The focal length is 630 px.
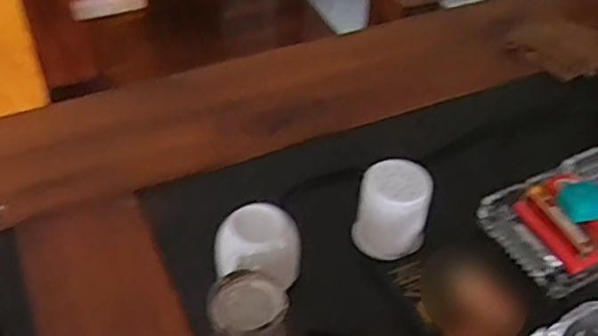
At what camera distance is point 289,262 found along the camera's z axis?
573 millimetres

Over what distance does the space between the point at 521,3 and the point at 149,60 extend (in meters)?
0.861

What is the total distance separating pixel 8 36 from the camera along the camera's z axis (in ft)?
5.086

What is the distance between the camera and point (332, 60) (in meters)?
0.862

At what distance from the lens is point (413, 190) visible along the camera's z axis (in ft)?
1.957

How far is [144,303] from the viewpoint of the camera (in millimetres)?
579

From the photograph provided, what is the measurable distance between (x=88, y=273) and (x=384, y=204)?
0.288 m

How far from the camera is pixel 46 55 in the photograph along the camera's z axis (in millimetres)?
1026

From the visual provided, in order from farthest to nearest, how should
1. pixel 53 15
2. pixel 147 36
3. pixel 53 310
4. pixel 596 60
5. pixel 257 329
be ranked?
1. pixel 147 36
2. pixel 53 15
3. pixel 596 60
4. pixel 53 310
5. pixel 257 329

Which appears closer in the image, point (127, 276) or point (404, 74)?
point (127, 276)

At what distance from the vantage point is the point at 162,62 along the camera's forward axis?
148.7 centimetres

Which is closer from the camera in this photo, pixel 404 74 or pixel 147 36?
pixel 404 74

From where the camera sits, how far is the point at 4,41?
1.555m

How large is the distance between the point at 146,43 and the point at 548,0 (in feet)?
2.930

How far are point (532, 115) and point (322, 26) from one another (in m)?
0.835

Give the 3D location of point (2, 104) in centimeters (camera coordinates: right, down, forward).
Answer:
(-75.2, -16.1, 160.0)

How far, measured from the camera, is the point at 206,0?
145.4 centimetres

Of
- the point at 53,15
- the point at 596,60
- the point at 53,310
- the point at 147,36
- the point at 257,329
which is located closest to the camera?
the point at 257,329

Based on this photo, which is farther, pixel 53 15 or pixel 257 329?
pixel 53 15

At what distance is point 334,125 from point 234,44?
30.11 inches

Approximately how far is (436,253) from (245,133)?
0.306m

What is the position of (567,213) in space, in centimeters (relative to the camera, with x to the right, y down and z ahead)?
(26.0, 4.4, 61.3)

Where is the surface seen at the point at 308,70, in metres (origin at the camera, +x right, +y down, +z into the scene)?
(0.012, -0.130, 0.843)
